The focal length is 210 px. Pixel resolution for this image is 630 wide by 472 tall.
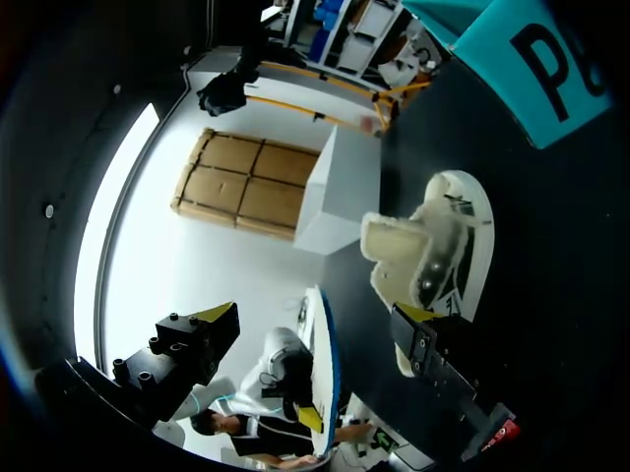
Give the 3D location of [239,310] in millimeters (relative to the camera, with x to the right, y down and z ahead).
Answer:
(-576, 573, 1417)

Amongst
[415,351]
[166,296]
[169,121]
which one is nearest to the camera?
[415,351]

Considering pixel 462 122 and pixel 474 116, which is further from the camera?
pixel 462 122

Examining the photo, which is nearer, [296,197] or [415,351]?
[415,351]

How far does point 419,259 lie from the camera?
229 millimetres

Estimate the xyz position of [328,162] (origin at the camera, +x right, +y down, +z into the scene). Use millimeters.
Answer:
(41, -250, 701)

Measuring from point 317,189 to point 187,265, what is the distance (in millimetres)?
1215

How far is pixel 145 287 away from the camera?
123.0 cm

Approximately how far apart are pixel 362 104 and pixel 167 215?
220.3cm

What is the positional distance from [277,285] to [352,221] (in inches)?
47.79

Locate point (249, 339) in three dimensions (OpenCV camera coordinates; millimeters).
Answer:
(-508, 804, 1380)

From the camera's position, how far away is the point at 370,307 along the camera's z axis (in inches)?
15.93

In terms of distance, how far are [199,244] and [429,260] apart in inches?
64.36

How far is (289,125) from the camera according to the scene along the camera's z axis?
186.7 centimetres

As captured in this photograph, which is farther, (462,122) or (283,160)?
(283,160)

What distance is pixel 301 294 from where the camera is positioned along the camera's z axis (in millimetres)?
1566

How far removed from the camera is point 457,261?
172 mm

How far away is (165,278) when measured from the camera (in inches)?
51.37

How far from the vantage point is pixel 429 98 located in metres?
0.332

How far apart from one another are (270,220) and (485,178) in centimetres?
141.8

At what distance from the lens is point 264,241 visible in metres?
1.578

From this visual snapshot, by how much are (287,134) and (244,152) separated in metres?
0.496

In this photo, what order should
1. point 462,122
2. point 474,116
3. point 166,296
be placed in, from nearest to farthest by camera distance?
point 474,116
point 462,122
point 166,296
